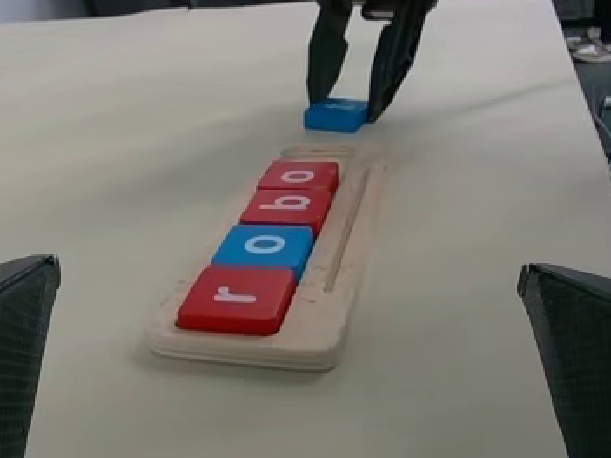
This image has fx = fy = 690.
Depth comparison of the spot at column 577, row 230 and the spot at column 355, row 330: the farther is the spot at column 577, row 230.
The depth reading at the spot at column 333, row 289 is 22.5 centimetres.
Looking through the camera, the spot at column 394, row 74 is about 37.8 centimetres away.
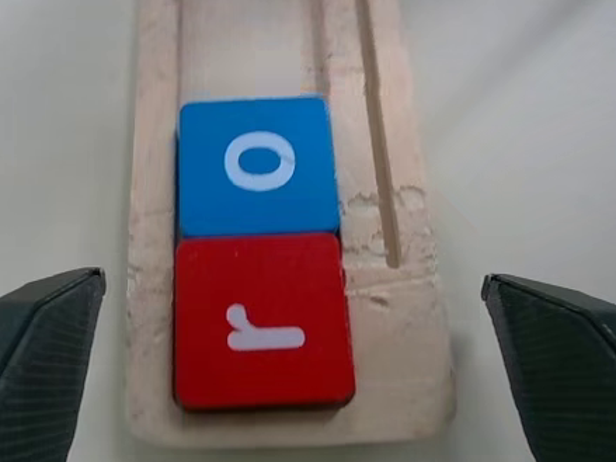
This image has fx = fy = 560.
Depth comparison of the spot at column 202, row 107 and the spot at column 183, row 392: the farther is the spot at column 202, row 107.
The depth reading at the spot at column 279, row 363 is 9.0 centimetres.
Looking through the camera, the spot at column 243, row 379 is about 8.8 centimetres away.
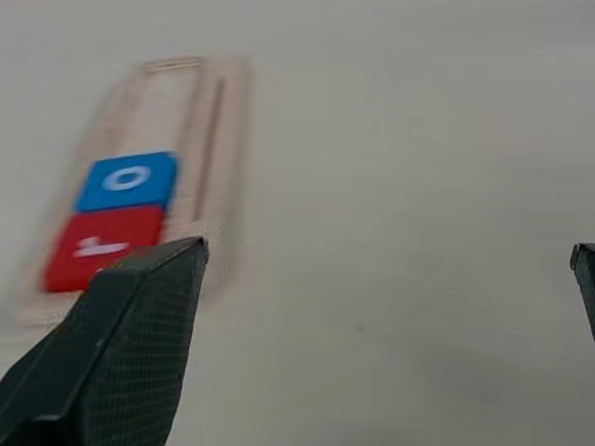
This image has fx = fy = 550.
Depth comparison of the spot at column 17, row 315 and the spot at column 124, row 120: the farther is the spot at column 124, row 120.
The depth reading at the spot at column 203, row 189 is 21.5 centimetres.
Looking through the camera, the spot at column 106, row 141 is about 25.5 centimetres away.
